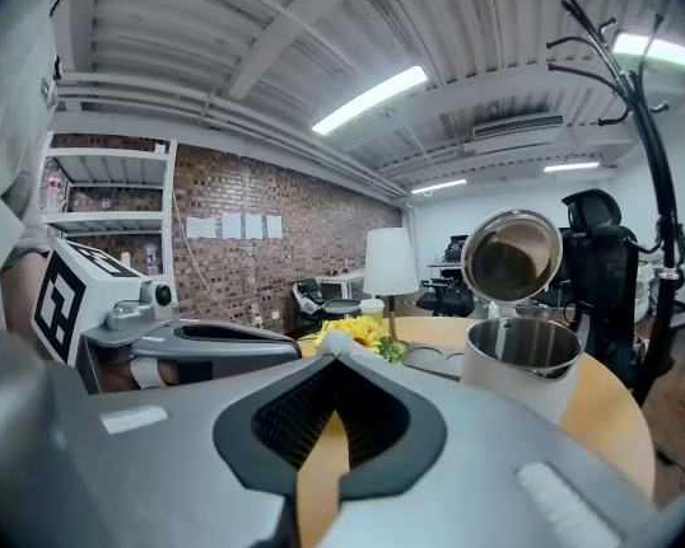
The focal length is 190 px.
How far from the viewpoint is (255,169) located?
2.054 meters

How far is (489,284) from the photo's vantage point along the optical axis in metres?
0.217

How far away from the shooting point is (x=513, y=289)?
0.671ft

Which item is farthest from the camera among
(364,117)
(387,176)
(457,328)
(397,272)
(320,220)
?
(387,176)

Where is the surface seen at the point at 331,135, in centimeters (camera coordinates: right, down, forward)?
(-15.2, -202.9, 242.2)

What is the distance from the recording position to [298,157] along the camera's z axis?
2523mm

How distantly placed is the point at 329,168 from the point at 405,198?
2.560 m

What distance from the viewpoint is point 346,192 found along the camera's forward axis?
3.446m

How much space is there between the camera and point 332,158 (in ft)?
8.469

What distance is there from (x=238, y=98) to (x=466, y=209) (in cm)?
492.5

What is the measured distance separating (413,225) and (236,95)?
15.728 feet

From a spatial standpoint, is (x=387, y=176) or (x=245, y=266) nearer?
(x=245, y=266)

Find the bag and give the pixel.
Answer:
[335, 340]

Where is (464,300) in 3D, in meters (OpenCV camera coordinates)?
(1.165, 0.268, 1.678)

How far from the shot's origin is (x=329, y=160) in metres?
2.579

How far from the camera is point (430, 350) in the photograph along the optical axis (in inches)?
17.44

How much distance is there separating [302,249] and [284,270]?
16.44 inches

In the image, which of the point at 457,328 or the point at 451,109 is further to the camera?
the point at 451,109
